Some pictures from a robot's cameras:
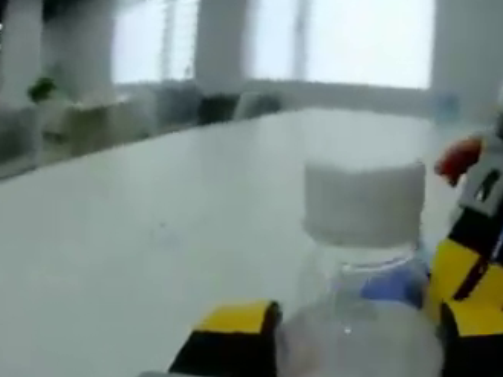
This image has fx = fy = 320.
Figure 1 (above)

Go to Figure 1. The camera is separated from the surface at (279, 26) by 8.7 feet.
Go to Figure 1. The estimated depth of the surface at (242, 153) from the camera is 2.9 feet.
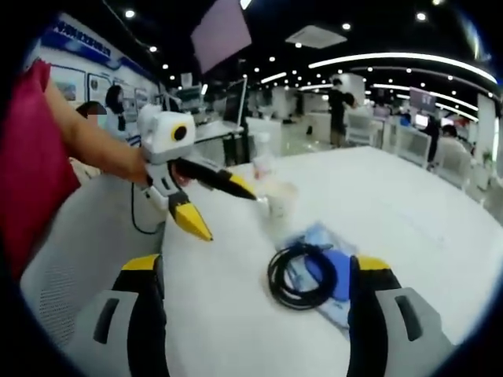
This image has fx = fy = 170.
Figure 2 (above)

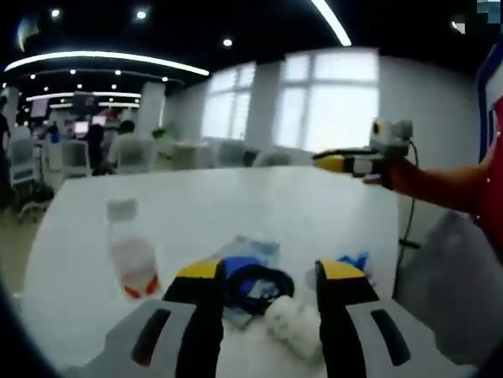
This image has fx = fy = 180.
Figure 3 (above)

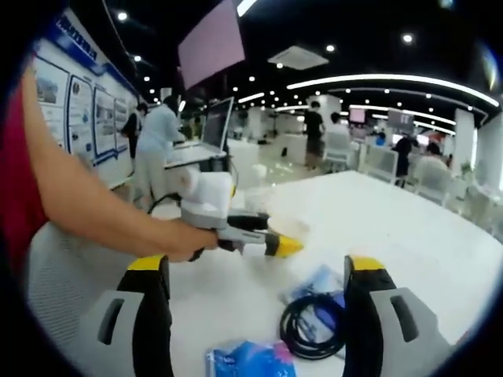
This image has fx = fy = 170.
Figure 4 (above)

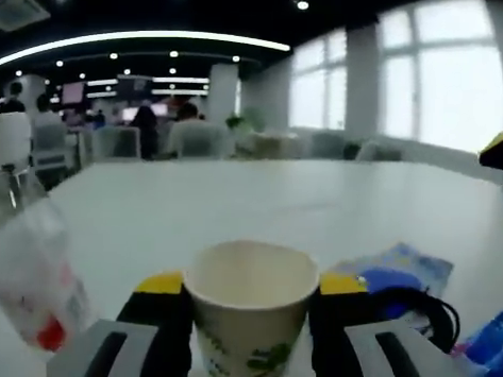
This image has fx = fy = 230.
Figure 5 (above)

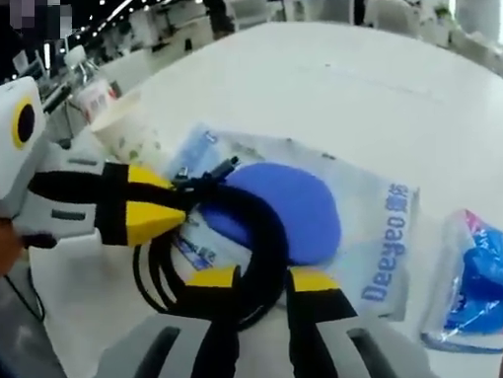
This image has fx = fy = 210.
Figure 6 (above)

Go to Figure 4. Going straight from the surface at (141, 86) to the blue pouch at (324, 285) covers 16.9 feet.
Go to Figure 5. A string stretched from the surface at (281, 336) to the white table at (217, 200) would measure 1.4 feet.
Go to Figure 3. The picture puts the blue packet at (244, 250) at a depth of 1.2 feet.
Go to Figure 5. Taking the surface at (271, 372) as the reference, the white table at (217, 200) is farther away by 1.3 feet.
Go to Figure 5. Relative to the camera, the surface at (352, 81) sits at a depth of 9.3 feet.
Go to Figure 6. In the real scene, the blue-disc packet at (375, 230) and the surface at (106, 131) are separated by 0.8 feet, point to point.
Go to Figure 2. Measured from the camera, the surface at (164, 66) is 10.1 feet away.
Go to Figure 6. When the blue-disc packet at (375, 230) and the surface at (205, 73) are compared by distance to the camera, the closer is the blue-disc packet at (375, 230).
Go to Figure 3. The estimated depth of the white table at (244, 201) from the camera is 2.4 feet.
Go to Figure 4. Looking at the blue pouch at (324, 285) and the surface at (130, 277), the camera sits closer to the surface at (130, 277).
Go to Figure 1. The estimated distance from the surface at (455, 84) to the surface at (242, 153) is 6.6 feet.
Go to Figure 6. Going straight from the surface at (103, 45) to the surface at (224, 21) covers 9.4 feet.
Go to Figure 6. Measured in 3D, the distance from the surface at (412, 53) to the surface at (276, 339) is 2.3 feet.
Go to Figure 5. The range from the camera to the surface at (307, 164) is 3.4 feet.
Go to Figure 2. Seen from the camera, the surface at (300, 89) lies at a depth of 14.4 feet.
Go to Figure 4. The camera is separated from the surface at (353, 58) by 7.5 feet.
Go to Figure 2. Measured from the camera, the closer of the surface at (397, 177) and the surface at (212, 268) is the surface at (212, 268).
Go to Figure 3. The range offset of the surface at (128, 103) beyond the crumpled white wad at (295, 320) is 14.3 feet.
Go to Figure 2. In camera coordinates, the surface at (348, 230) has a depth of 1.0 feet.
